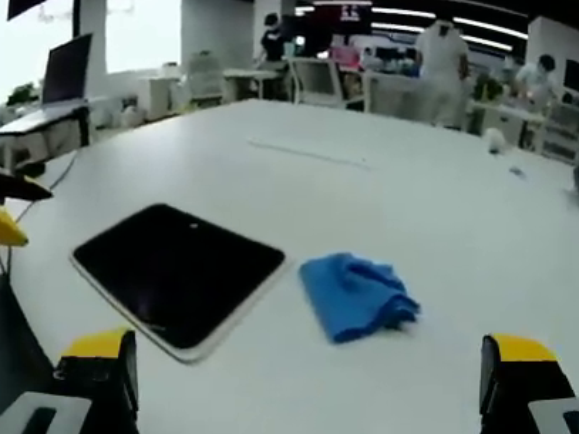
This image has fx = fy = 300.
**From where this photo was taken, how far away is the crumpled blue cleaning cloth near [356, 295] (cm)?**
25.5 centimeters.

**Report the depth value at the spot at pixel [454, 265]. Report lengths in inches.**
12.3 inches.

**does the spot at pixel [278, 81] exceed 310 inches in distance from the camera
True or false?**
False.

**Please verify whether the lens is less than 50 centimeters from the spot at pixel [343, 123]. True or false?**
False.

